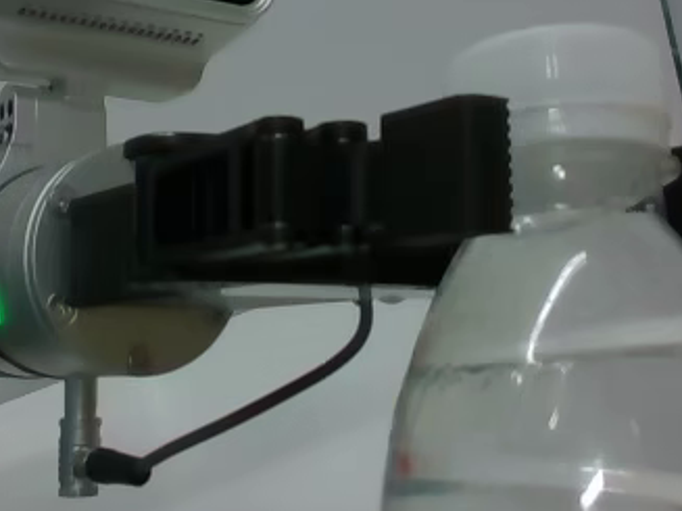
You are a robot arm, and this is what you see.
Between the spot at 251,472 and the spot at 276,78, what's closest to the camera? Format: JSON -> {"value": "spot at 251,472"}
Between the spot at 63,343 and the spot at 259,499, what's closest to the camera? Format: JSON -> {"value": "spot at 63,343"}
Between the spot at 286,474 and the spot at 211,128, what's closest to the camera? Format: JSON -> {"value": "spot at 286,474"}
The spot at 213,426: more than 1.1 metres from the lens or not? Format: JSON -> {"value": false}
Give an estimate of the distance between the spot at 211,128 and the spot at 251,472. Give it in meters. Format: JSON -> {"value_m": 0.277}
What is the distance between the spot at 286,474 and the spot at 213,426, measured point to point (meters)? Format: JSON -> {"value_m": 0.066}
